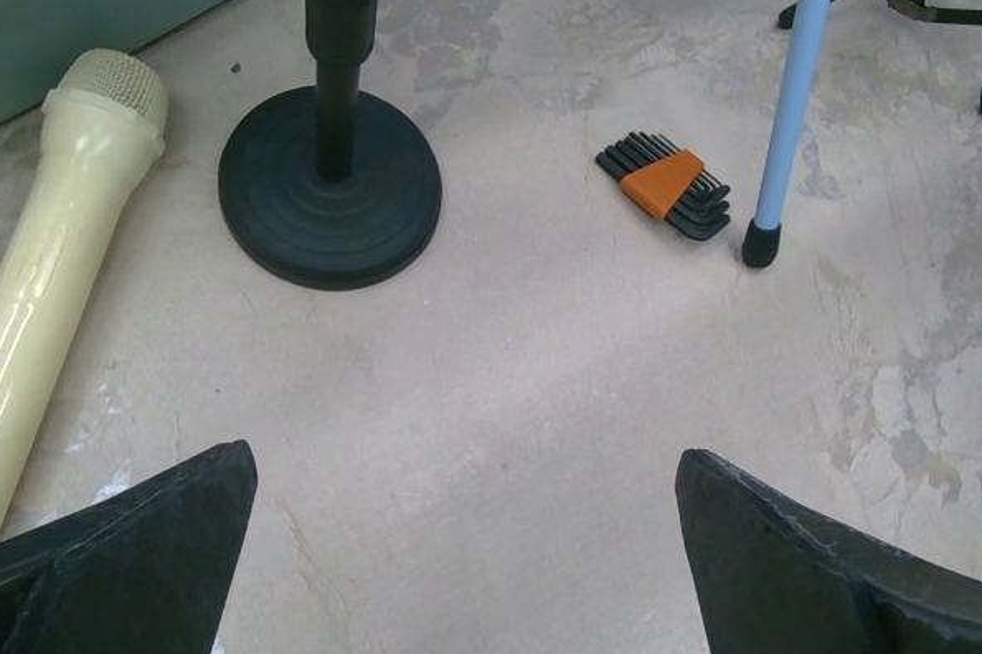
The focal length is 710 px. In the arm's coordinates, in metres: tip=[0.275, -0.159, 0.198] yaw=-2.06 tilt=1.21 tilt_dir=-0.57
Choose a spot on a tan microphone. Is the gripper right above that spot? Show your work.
Tan microphone: pixel (108, 99)
Going straight down, the gripper lands at: (394, 541)
Offset right in the picture ≈ -0.136 m
Offset up in the picture ≈ 0.175 m
Picture right, in the arm's axes = (cos(yaw), sin(yaw)) = (cos(-2.06), sin(-2.06)) = (-0.470, -0.883)
Picture up, in the arm's axes = (-sin(yaw), cos(yaw)) = (0.883, -0.470)
Move = offset right × picture right + offset up × picture up = -0.136 × (-0.470, -0.883) + 0.175 × (0.883, -0.470) = (0.218, 0.038) m
New position = tip + move = (0.275, -0.159) + (0.218, 0.038) = (0.493, -0.121) m
Length of the move = √(0.218² + 0.038²) = 0.221 m
Lined up (within 0.02 m)? 0.221 ≥ 0.02, so no
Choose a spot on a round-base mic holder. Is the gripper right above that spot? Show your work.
Round-base mic holder: pixel (332, 235)
Going straight down, the gripper lands at: (394, 541)
Offset right in the picture ≈ -0.038 m
Offset up in the picture ≈ 0.138 m
Picture right, in the arm's axes = (cos(yaw), sin(yaw)) = (cos(-2.06), sin(-2.06)) = (-0.470, -0.883)
Picture up, in the arm's axes = (-sin(yaw), cos(yaw)) = (0.883, -0.470)
Move = offset right × picture right + offset up × picture up = -0.038 × (-0.470, -0.883) + 0.138 × (0.883, -0.470) = (0.140, -0.031) m
New position = tip + move = (0.275, -0.159) + (0.140, -0.031) = (0.415, -0.190) m
Length of the move = √(0.140² + (-0.031)²) = 0.143 m
Lined up (within 0.02 m)? 0.143 ≥ 0.02, so no
